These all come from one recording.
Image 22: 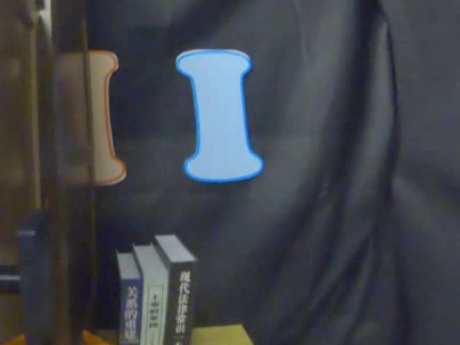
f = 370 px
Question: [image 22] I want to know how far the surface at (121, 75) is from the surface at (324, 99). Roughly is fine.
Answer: 437 millimetres

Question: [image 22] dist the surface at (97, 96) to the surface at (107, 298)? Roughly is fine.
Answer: 459 millimetres

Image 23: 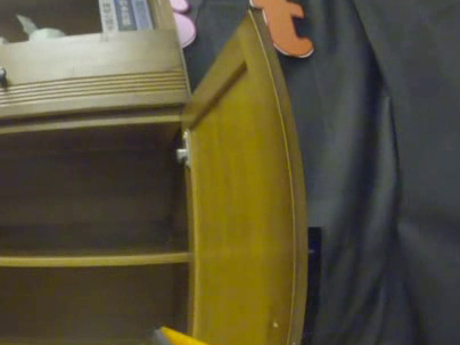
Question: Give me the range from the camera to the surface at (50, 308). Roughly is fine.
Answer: 728 millimetres

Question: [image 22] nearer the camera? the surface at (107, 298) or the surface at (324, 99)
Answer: the surface at (107, 298)

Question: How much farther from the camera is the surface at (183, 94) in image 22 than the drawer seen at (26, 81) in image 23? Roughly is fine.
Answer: 260 millimetres

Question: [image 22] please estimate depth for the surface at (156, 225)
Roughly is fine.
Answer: 692 millimetres

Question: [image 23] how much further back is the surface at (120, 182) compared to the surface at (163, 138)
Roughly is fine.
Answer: 185 millimetres

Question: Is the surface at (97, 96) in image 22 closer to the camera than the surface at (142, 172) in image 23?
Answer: yes

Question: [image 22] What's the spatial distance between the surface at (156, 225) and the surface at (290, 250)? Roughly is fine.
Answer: 292 millimetres

